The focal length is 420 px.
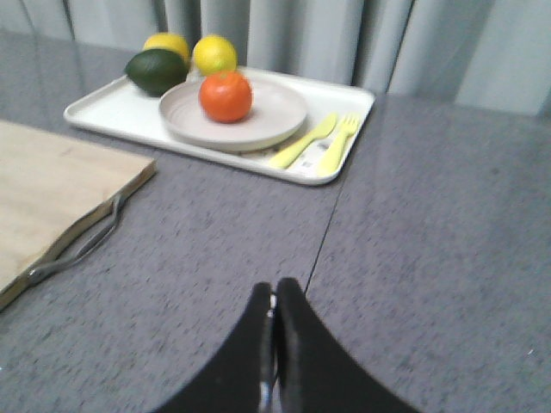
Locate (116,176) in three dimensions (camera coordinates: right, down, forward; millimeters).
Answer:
(-163, -21, 443)

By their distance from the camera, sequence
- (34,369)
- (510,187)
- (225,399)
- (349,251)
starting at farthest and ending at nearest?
(510,187) > (349,251) > (34,369) > (225,399)

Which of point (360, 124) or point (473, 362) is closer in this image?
point (473, 362)

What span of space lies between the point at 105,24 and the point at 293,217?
59.3 cm

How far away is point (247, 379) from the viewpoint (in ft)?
0.23

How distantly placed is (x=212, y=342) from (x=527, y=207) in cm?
36.3

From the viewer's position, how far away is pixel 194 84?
61.8 centimetres

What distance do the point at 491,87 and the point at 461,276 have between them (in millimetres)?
416

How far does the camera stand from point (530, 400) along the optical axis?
283 millimetres

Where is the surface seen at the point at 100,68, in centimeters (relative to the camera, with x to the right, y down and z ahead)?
(-29.2, -21.6, 72.2)

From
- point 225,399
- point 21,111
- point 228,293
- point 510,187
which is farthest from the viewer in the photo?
point 21,111

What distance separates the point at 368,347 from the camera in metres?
0.31

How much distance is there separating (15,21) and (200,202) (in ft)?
2.26

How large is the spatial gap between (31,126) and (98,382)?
40.0 centimetres

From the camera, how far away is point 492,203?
1.515ft

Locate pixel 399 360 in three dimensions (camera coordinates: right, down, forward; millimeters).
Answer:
(90, 117, 302)

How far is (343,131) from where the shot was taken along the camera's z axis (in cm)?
56.0

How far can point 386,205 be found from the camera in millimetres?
452

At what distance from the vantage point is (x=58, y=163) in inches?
18.08

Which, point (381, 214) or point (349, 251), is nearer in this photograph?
point (349, 251)

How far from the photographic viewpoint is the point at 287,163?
49.6 centimetres

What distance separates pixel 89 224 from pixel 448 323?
322 millimetres

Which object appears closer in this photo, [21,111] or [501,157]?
[501,157]
